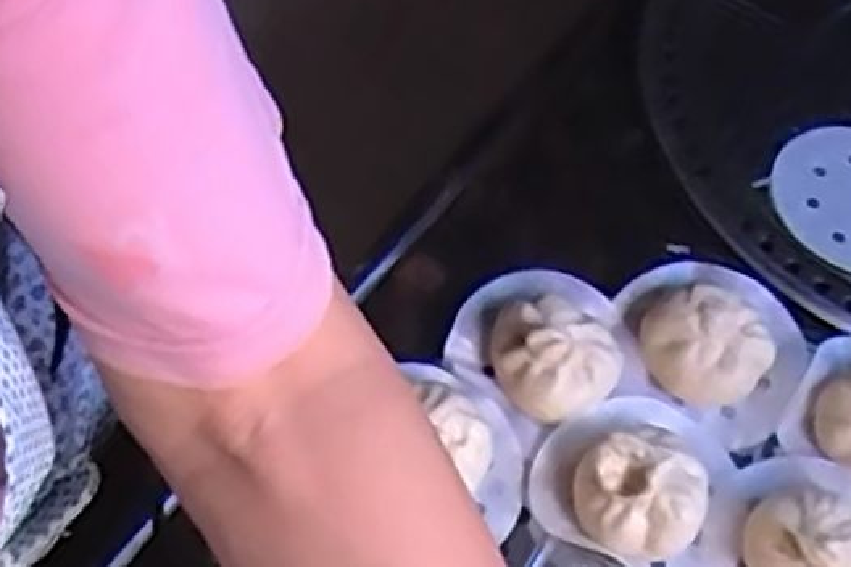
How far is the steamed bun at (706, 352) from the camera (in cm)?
54.5
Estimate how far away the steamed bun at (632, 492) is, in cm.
50.0
